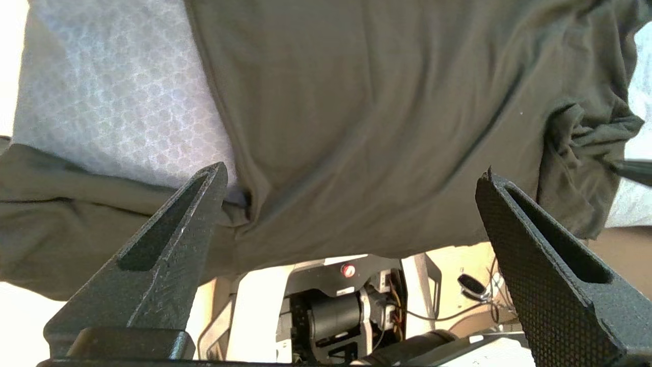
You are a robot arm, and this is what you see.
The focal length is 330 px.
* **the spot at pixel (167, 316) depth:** 8.3 centimetres
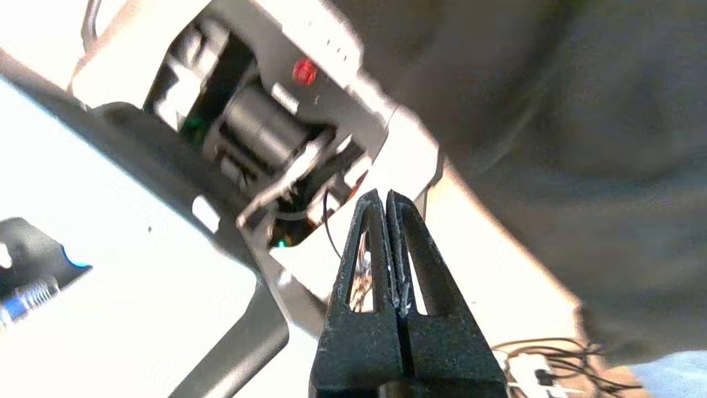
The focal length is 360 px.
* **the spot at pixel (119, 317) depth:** 20.4 centimetres
